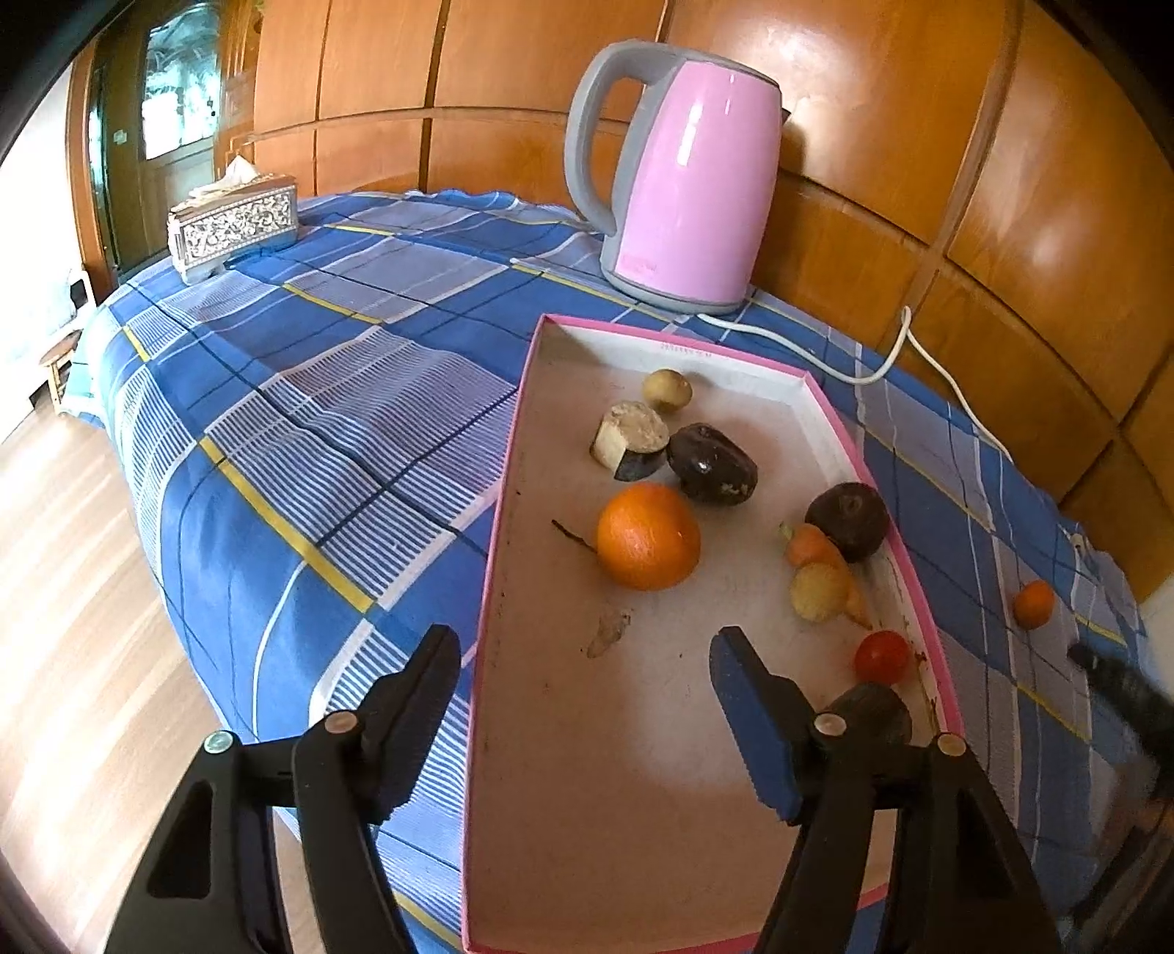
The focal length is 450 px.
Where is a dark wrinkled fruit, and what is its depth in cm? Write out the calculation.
Location: (715, 472)
Endpoints: (672, 436), (745, 499)
Apparent span = √((745 − 672)² + (499 − 436)²) = 96 px
Physical span ≈ 4.4 cm
Depth = focal length × physical span ÷ apparent span = 450 × 4.4 ÷ 96 = 20.6 cm
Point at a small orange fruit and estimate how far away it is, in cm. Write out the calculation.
Location: (646, 534)
Endpoints: (648, 483), (648, 590)
Apparent span = 590 − 483 = 107 px
Physical span ≈ 3.8 cm
Depth = focal length × physical span ÷ apparent span = 450 × 3.8 ÷ 107 = 16.0 cm
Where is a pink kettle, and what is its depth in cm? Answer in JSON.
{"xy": [682, 227], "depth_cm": 30.9}
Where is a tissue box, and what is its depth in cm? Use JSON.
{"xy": [254, 207], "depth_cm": 33.0}
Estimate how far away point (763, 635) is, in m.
0.171
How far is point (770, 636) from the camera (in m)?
0.171
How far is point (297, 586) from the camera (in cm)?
15.2
